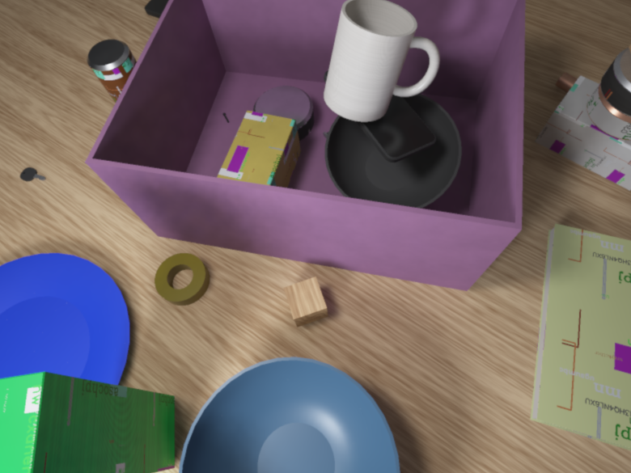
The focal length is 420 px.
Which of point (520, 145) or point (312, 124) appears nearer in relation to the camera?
point (520, 145)

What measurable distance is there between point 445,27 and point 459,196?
0.692 ft

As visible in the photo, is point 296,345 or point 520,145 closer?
point 520,145

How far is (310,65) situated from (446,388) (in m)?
0.476

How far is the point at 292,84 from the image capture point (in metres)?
0.647

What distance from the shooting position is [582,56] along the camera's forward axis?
636 mm

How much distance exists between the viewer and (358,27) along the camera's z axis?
36.9 centimetres

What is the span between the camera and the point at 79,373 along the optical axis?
0.481 m

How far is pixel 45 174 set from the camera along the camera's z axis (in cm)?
60.9

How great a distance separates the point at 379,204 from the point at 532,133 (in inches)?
14.02

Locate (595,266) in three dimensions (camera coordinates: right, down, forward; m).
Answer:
(0.325, 0.035, 0.480)

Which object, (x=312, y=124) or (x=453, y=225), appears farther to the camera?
(x=312, y=124)

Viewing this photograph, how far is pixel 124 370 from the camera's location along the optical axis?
483 millimetres

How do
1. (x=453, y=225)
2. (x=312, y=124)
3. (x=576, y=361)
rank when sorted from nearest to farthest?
(x=453, y=225)
(x=576, y=361)
(x=312, y=124)

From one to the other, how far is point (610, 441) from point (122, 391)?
462 mm

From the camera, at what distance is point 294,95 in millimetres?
591

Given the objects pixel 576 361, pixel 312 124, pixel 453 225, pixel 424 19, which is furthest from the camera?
pixel 312 124

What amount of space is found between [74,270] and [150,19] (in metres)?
0.476

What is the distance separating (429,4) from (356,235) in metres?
0.300

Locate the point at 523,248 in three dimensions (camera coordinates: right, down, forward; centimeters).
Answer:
(25.8, 1.5, 51.3)

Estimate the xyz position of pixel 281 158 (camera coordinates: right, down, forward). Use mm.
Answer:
(-41, -96, 513)

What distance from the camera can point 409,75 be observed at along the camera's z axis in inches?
23.48

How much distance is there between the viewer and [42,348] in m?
0.497
